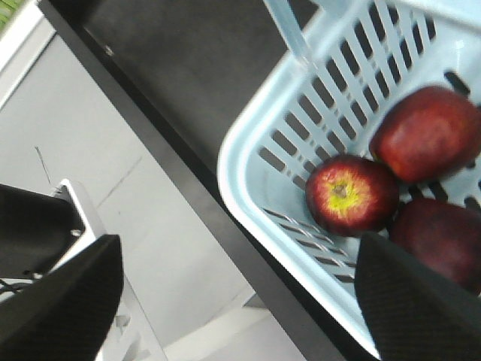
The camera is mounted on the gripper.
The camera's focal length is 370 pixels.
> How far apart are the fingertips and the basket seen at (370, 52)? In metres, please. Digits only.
0.242
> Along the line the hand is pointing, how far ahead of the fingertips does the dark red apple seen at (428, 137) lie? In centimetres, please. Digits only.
15.9
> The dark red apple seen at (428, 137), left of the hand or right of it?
right
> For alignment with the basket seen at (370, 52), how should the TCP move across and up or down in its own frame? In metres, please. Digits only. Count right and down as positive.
0.105, -0.051
